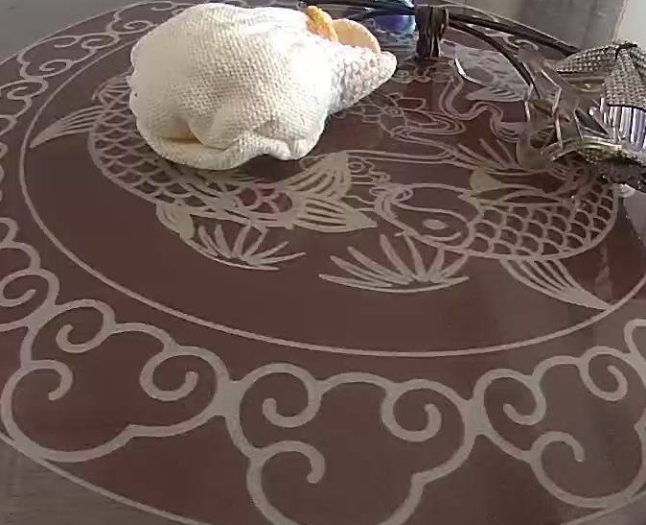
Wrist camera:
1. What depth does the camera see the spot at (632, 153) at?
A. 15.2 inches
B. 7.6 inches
B. 7.6 inches
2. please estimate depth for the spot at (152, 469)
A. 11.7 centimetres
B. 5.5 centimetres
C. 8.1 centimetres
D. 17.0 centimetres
A. 11.7 centimetres
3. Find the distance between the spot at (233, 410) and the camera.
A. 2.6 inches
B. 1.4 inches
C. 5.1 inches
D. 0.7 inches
C. 5.1 inches
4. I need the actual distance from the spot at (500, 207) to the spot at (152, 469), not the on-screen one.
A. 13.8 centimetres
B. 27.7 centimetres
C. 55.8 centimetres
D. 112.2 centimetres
A. 13.8 centimetres
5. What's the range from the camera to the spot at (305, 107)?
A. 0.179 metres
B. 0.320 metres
A. 0.179 metres
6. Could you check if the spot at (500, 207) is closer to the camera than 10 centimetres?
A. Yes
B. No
B. No
